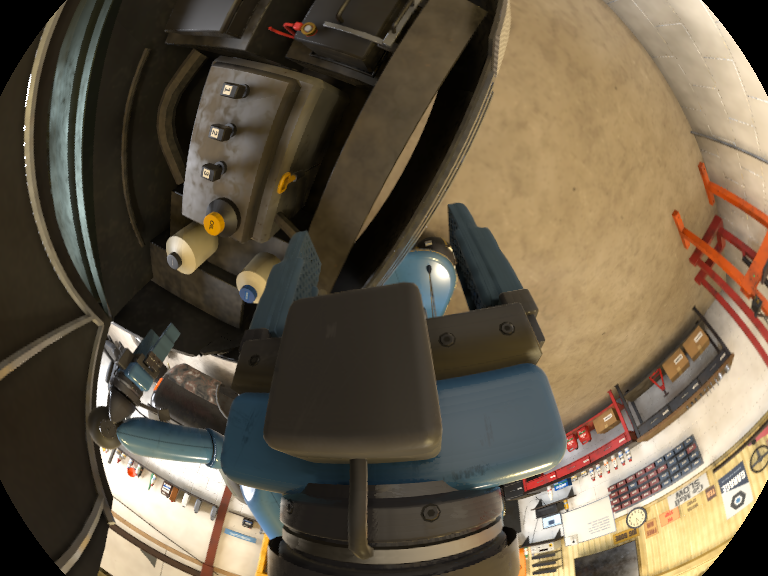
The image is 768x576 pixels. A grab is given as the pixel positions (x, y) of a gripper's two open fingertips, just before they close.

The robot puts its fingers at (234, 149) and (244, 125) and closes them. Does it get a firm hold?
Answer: No

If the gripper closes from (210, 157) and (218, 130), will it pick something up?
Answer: No

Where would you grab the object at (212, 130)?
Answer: [[220, 145], [229, 117]]

